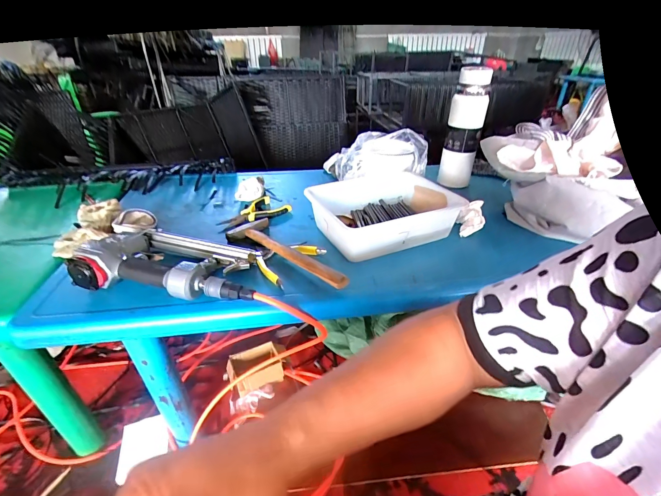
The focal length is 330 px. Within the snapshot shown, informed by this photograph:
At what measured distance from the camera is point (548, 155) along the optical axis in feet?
2.178

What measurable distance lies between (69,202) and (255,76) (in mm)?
1489

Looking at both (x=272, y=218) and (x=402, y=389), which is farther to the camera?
(x=272, y=218)

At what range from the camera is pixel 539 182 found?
2.063 ft

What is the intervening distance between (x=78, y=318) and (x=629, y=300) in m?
0.599

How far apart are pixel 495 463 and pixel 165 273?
81.6cm

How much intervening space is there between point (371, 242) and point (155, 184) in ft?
2.053

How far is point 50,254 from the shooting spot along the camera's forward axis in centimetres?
61.2

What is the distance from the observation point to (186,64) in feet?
5.605

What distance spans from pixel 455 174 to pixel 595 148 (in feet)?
0.997

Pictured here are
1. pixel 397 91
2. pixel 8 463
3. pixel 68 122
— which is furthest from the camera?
pixel 68 122

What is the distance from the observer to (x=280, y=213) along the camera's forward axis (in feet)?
2.402

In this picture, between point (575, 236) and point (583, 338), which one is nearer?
point (583, 338)

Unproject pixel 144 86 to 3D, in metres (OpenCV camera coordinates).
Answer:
(-1.022, -0.889, 1.806)

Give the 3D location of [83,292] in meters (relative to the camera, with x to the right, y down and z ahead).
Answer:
(-0.380, 0.068, 0.504)

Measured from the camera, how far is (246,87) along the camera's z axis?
5.951 ft

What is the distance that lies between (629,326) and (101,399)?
1.123 metres

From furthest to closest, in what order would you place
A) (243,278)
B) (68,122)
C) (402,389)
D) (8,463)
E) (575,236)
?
1. (68,122)
2. (8,463)
3. (575,236)
4. (243,278)
5. (402,389)

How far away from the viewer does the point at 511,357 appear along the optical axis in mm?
251

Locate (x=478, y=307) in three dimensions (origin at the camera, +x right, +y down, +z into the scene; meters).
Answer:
(0.124, 0.050, 0.275)

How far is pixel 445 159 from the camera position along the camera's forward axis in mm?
884

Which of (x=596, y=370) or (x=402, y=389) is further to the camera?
(x=402, y=389)

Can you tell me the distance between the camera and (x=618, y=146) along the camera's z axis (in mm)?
686
